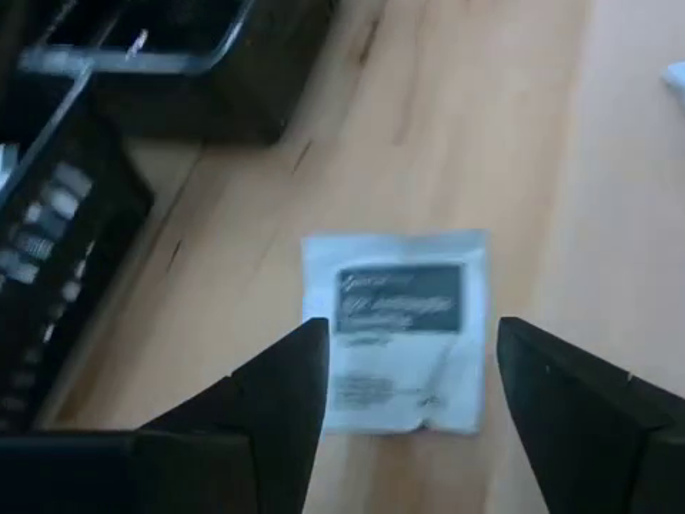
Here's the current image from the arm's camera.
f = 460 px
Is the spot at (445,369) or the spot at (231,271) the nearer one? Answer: the spot at (445,369)
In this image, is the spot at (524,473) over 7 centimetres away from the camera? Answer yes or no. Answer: yes
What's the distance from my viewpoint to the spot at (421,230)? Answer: 14.1 centimetres
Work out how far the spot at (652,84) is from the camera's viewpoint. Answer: 13.8 centimetres
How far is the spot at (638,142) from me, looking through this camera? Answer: 13.1 centimetres
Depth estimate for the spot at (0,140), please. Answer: 19.1 centimetres
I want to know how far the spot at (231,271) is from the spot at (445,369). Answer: 7.7 centimetres
